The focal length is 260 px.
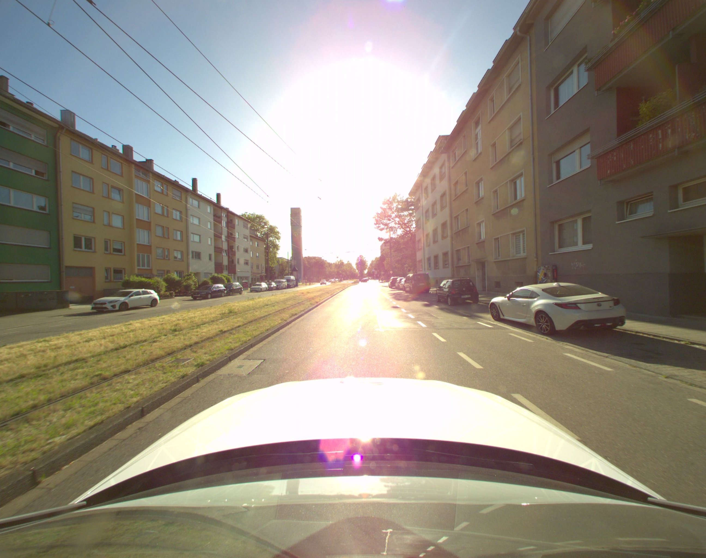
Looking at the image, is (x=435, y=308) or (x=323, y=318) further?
(x=435, y=308)

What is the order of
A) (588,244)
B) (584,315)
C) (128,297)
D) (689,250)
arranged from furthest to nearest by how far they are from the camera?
1. (128,297)
2. (588,244)
3. (689,250)
4. (584,315)

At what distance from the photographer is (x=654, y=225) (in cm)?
800

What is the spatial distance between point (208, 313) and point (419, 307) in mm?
10320

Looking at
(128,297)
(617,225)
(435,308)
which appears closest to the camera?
(617,225)

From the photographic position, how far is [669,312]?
7.66 meters

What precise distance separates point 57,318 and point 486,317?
23156 millimetres

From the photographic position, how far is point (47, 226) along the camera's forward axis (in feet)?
72.1

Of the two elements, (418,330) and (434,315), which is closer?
(418,330)

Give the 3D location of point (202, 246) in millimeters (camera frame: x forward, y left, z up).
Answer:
(43316, 25483, 5051)

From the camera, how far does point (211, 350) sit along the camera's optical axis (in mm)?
5415

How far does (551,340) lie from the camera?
661 centimetres

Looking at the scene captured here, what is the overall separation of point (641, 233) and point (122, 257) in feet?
132

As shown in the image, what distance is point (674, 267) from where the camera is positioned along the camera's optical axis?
25.3 ft

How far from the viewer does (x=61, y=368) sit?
4.46 meters

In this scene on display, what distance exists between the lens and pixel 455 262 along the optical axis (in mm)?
25299

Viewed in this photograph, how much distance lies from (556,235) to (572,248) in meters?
1.11

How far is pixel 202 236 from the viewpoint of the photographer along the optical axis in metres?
43.3

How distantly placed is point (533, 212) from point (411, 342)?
459 inches

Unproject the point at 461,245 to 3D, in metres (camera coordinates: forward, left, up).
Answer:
(23.64, -9.30, 2.83)

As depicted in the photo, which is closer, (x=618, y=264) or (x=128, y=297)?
(x=618, y=264)

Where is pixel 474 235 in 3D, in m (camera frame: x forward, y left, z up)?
(20.94, -9.25, 3.26)

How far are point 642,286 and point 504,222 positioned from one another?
353 inches
